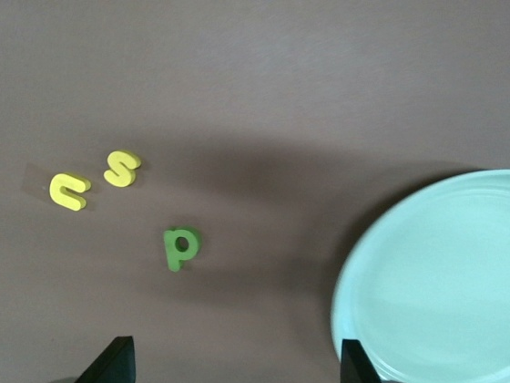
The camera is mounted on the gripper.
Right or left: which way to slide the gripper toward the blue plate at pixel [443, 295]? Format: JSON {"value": "right"}
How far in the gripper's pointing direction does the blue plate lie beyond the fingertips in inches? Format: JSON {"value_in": 3.6}
